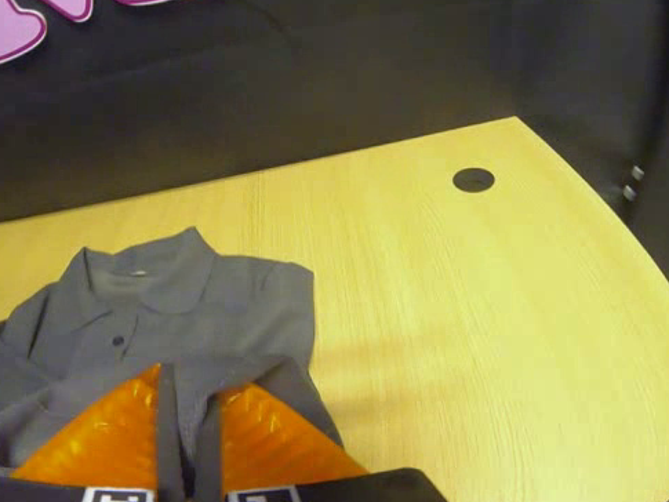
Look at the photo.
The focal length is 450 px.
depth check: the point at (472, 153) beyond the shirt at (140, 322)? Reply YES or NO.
YES

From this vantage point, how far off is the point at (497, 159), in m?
It's about 0.617 metres away.

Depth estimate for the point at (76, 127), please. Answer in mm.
About 511 millimetres.

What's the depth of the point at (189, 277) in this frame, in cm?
I'd estimate 50.6 centimetres.

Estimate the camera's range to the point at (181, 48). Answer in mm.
450 millimetres, roughly.

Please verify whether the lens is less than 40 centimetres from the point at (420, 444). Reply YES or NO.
YES

